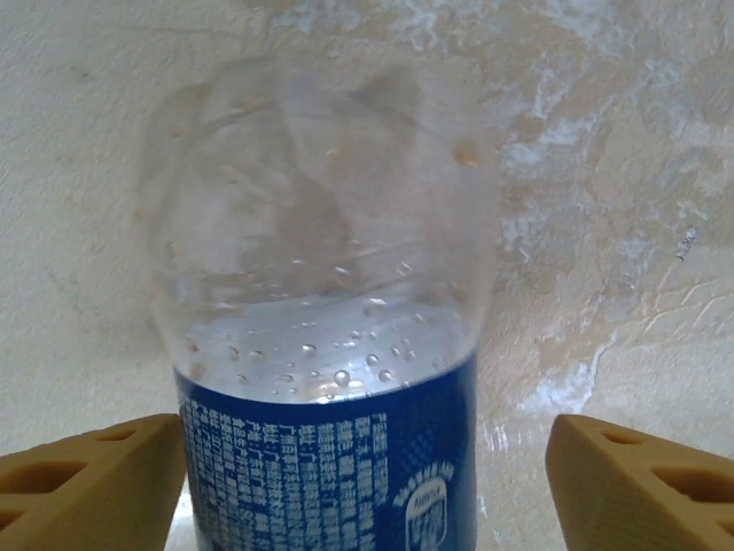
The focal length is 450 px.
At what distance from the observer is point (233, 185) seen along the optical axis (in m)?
0.113

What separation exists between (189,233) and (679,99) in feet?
0.433

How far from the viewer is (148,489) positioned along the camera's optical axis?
80mm

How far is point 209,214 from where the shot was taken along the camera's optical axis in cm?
11.4

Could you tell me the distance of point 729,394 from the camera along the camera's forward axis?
0.133 m

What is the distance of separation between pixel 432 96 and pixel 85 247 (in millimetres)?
95

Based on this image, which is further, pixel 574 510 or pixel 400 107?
pixel 400 107

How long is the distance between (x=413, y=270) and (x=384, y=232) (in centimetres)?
1.2

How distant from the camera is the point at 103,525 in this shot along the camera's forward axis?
2.65 inches

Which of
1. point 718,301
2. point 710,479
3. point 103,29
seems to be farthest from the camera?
point 718,301

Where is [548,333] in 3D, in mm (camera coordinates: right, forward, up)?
(51, 126, -17)

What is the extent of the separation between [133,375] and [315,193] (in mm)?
68

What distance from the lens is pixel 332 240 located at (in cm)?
11.7

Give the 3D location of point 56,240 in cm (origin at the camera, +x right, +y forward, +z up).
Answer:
(-7.7, 11.2, 0.8)

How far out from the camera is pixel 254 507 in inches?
2.95

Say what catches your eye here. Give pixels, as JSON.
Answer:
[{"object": "blue-label bottle", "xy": [327, 346]}]

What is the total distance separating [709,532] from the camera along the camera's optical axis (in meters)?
0.054

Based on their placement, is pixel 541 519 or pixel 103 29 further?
pixel 541 519
